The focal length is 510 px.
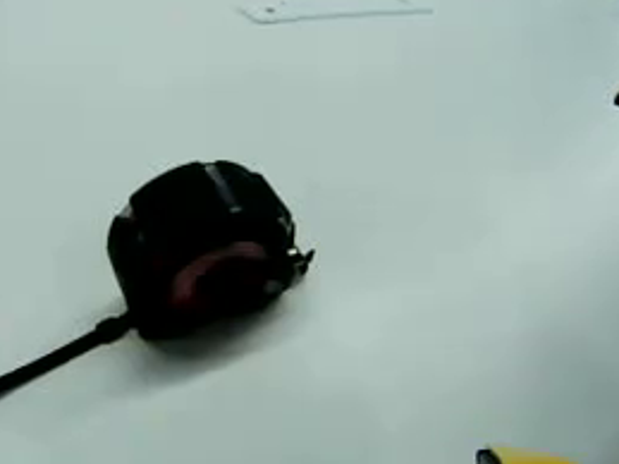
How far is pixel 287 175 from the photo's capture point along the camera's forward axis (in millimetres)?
354

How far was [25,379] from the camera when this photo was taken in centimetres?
21.4

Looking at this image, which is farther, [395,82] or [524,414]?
[395,82]

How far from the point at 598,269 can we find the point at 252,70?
0.347 metres

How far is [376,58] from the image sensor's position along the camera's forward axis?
0.509 metres

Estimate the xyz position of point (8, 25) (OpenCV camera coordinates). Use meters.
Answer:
(-0.302, -0.214, 0.422)

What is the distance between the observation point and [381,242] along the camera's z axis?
1.091ft

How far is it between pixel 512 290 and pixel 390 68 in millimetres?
271

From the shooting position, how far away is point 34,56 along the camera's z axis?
0.391m

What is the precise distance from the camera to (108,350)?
0.782ft

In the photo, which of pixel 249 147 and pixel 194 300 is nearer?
pixel 194 300

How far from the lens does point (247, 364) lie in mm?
254

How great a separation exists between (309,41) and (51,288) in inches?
14.52

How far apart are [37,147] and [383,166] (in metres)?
0.258

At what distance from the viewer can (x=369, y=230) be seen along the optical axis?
337 mm

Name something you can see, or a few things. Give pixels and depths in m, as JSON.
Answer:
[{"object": "tape measure", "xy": [201, 247], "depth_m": 0.210}]

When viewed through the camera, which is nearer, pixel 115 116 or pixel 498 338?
pixel 498 338

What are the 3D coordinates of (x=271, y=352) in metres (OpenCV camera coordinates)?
(-0.019, 0.064, 0.262)
